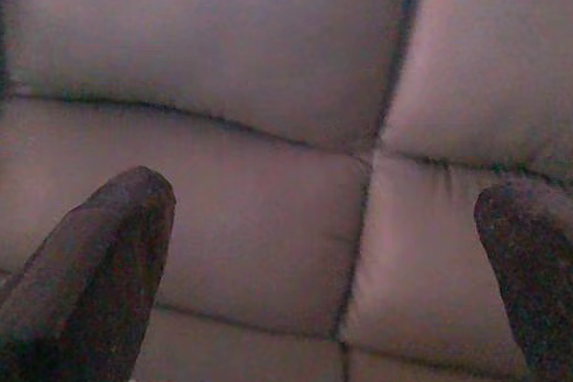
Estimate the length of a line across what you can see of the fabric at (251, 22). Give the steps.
Physical span ~ 50.1 cm
Endpoints: (6, 22), (400, 22)
Span in the image = 400 - 6 = 394 px
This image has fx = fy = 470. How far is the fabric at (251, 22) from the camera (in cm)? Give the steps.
Depth = focal length * physical span / span in the image = 470 * 50.1 / 394 = 59.8 cm
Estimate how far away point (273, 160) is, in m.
0.620
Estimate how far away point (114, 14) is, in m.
0.564
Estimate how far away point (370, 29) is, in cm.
56.5
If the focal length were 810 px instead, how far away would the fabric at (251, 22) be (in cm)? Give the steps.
Depth = focal length * physical span / span in the image = 810 * 50.1 / 394 = 103.0 cm
